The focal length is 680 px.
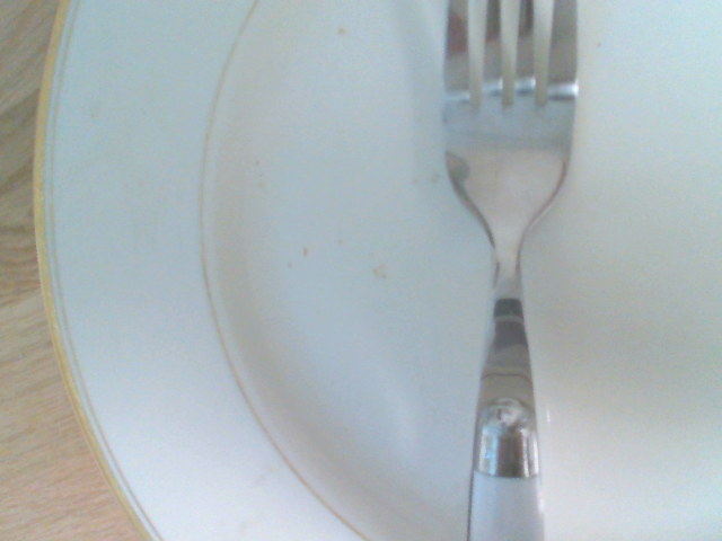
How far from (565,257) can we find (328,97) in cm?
6.5

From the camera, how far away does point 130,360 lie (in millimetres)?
171

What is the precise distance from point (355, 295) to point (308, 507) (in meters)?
0.05

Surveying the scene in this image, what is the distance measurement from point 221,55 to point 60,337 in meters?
0.08

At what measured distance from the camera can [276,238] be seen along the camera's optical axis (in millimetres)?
165

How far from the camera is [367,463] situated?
0.17 metres

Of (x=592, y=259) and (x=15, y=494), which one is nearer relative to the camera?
(x=592, y=259)

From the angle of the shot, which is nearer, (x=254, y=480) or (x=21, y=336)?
(x=254, y=480)

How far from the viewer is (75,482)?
0.21 meters

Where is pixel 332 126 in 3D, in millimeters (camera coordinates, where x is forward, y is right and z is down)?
(159, -7, -32)

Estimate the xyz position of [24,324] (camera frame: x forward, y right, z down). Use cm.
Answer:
(21.0, -10.3, 1.8)

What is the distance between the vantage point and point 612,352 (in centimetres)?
15.3

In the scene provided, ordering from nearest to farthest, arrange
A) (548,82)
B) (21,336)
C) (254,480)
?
1. (548,82)
2. (254,480)
3. (21,336)

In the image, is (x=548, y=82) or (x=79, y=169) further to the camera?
(x=79, y=169)

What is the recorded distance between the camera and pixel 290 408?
0.546ft

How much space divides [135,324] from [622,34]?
0.13 meters

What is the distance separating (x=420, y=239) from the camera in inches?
6.26

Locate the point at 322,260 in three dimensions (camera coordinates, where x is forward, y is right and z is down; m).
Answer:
(0.164, -0.010, -0.001)

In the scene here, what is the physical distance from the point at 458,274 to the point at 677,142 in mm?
54

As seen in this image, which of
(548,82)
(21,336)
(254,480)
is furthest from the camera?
(21,336)

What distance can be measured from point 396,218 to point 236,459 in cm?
7.0

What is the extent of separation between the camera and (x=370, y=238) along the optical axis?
162mm

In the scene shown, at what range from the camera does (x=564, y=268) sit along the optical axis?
15.3cm
